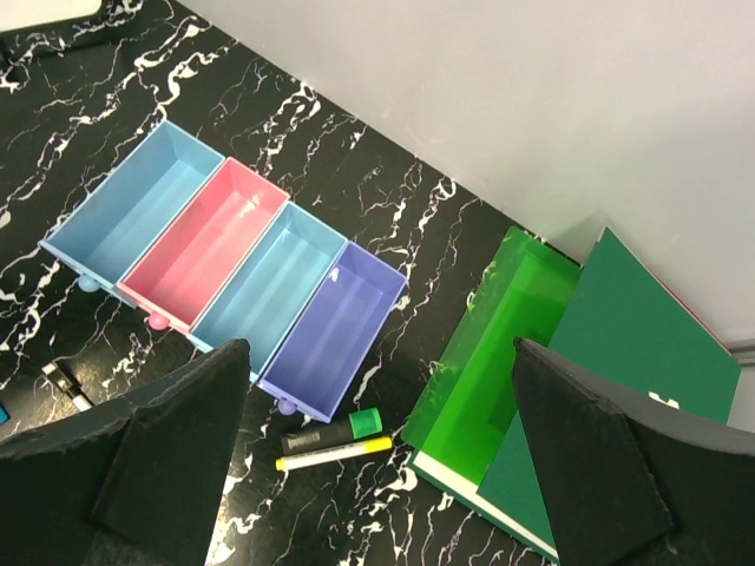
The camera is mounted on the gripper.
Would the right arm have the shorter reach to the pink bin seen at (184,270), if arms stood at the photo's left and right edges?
No.
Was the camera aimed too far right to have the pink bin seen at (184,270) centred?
Yes.
